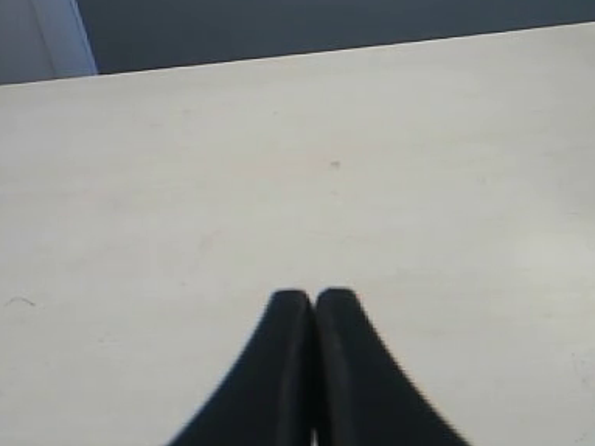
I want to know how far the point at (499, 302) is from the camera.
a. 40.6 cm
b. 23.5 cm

a

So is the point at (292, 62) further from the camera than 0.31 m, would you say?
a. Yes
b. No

a

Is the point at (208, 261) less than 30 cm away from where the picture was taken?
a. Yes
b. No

b

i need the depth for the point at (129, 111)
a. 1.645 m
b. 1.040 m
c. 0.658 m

c

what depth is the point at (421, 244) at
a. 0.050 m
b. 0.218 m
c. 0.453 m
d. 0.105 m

c

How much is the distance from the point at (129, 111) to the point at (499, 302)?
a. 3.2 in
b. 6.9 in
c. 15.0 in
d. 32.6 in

c

